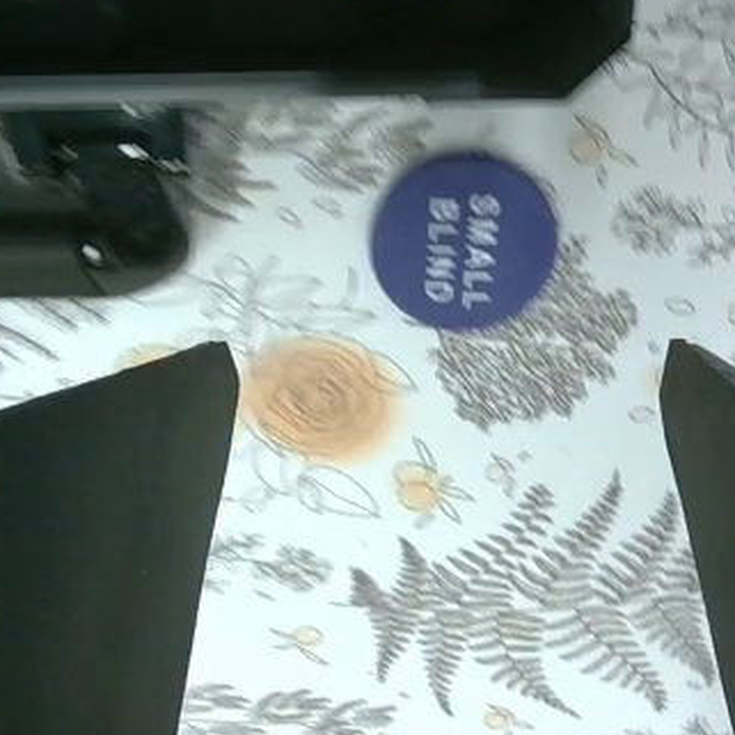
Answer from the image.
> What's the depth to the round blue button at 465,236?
Roughly 22.6 centimeters from the viewpoint.
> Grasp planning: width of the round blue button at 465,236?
I'd put it at 4.7 centimeters.
